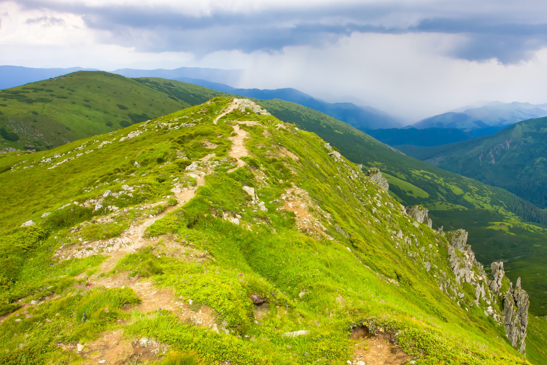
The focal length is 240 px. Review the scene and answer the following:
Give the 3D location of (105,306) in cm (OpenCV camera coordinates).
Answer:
(-732, 538, 1089)

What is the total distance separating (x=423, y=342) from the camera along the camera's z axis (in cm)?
1051

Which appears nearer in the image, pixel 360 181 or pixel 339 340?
pixel 339 340

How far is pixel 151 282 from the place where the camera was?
1299 cm

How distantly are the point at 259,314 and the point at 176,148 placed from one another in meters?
29.4

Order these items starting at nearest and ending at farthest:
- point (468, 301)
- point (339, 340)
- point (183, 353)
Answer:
1. point (183, 353)
2. point (339, 340)
3. point (468, 301)

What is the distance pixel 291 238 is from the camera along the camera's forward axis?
21.9 metres

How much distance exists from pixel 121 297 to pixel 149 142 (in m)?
52.7

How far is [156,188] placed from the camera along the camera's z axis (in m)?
23.3

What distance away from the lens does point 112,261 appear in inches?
589

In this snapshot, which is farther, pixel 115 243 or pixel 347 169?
pixel 347 169

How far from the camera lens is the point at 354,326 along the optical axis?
12.8m

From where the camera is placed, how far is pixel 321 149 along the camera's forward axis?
7258 cm

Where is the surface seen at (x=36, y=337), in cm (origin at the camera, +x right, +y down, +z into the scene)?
(-873, 569, 932)

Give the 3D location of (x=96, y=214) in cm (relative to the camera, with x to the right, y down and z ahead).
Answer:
(-1372, 249, 1926)

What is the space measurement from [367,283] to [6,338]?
21.0m

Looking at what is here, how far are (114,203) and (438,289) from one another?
55725 mm

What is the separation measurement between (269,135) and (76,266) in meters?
38.0

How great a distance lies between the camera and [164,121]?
235ft

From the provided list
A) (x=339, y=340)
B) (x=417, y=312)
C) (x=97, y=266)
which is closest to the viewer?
(x=339, y=340)

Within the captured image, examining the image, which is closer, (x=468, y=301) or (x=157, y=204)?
(x=157, y=204)

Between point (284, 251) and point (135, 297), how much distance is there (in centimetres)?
1137

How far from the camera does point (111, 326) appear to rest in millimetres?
9921
